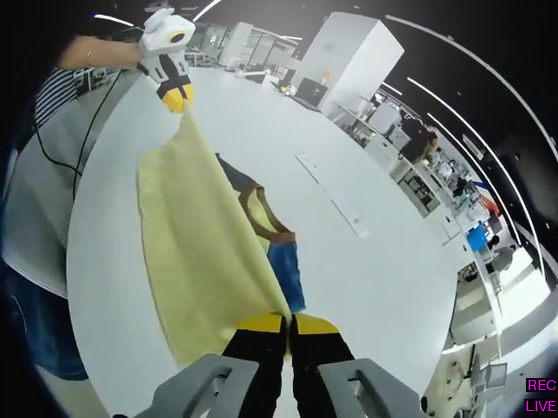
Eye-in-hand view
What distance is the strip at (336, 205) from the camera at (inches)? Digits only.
17.4

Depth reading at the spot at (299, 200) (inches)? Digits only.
15.5

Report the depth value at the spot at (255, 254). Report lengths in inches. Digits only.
5.0

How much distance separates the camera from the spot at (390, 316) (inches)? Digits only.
11.9

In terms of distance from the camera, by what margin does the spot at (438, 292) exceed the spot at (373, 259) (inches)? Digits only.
2.4

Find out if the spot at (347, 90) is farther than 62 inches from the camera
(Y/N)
Y

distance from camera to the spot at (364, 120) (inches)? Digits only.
79.2

